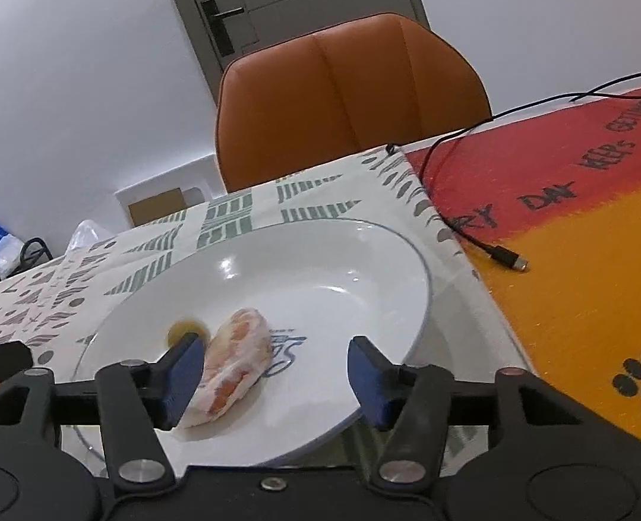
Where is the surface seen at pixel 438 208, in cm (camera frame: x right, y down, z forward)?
(10.1, -4.4, 36.8)

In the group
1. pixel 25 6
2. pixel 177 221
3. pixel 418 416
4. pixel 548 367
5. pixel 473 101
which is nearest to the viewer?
pixel 418 416

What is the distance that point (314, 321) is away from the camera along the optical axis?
268mm

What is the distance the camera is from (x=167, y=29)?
4.796 feet

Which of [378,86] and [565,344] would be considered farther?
[378,86]

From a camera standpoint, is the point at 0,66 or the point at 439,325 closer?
the point at 439,325

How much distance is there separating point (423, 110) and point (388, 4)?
1.04 metres

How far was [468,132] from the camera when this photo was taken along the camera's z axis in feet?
1.65

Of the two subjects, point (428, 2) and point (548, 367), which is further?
point (428, 2)

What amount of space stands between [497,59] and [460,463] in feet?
4.27

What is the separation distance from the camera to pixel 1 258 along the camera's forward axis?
161.4 centimetres

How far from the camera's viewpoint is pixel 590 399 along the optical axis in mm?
169

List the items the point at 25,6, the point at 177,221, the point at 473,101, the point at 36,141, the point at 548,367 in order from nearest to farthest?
the point at 548,367 < the point at 177,221 < the point at 473,101 < the point at 25,6 < the point at 36,141

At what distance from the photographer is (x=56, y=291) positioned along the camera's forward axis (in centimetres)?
45.0

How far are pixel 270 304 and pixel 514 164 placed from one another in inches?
10.66

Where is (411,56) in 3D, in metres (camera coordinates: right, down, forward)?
(0.171, -0.361, 0.726)

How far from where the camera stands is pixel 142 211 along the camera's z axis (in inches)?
68.64

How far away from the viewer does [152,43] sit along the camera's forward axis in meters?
1.48

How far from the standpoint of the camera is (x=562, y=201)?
313 mm

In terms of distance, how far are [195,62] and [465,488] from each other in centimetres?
175.3

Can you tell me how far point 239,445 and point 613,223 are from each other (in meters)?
0.28

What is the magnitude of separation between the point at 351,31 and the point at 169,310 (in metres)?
0.67

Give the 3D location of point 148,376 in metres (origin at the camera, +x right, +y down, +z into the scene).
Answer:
(-0.039, 0.027, 0.094)
